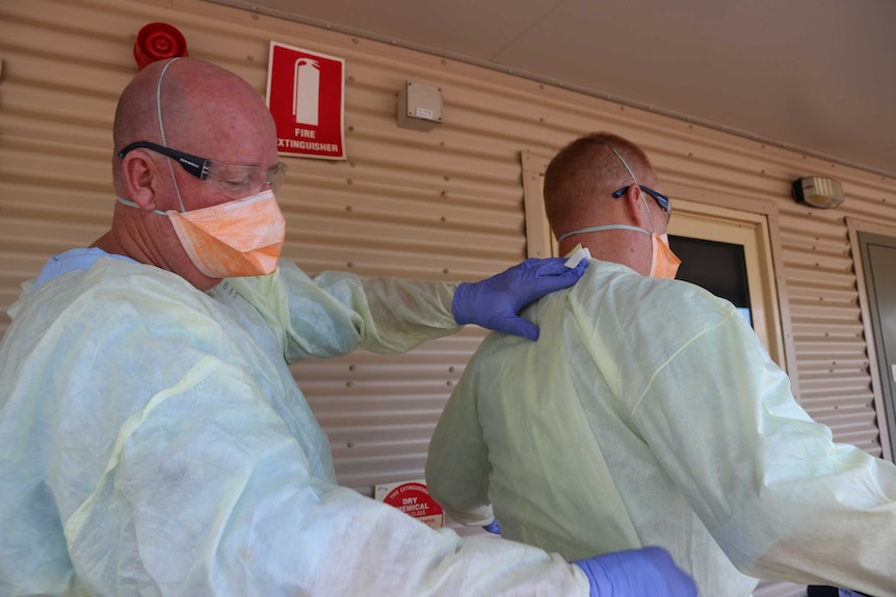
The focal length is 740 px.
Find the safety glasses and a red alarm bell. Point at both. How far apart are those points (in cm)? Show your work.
Safety glasses: pixel (219, 170), depth ≈ 84.5 cm
Red alarm bell: pixel (158, 44), depth ≈ 128.6 cm
Difference in the image plane ≈ 38.1 cm
Depth difference = 128.6 − 84.5 = 44.1 cm
Distance = √(difference in the image plane² + depth difference²) = √(38.1² + 44.1²) = 58.3 cm
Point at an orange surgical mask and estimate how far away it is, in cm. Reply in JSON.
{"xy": [232, 236], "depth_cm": 85.9}
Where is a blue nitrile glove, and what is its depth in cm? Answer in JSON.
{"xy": [512, 295], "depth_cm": 104.4}
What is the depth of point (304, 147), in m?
1.444
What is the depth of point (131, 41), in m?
1.319
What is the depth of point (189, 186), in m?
0.835
